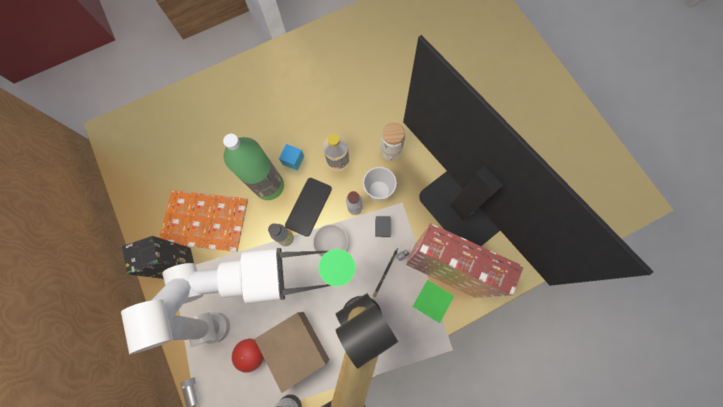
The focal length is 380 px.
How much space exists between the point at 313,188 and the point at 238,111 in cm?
34.4

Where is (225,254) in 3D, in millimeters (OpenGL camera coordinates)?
(-373, -141, -1042)

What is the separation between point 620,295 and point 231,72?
1.717 m

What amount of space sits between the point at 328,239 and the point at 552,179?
0.595 meters

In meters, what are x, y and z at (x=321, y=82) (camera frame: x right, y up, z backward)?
(-0.123, 0.373, -1.174)

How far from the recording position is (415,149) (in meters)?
1.109

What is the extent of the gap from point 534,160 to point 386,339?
39.7 centimetres

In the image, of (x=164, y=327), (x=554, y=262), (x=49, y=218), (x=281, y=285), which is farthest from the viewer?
(x=49, y=218)

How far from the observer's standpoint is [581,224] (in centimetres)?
64.6

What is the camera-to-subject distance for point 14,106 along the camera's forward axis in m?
0.962

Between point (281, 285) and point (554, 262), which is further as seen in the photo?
point (554, 262)

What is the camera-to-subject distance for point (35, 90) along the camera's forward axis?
1.882 m

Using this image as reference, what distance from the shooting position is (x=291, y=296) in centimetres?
100.9

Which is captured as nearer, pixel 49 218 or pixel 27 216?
pixel 27 216

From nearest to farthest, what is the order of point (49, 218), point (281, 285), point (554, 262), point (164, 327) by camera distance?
point (164, 327) → point (281, 285) → point (554, 262) → point (49, 218)

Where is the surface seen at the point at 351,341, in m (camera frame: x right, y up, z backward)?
(-0.017, -0.238, -0.653)

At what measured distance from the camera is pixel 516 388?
1.487m

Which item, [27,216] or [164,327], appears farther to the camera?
[27,216]

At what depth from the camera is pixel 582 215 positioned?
627mm

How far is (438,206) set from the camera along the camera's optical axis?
1.054 metres

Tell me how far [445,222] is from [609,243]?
46.0 centimetres

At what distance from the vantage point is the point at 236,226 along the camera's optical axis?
1.051 m

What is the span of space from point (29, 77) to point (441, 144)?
7.068ft
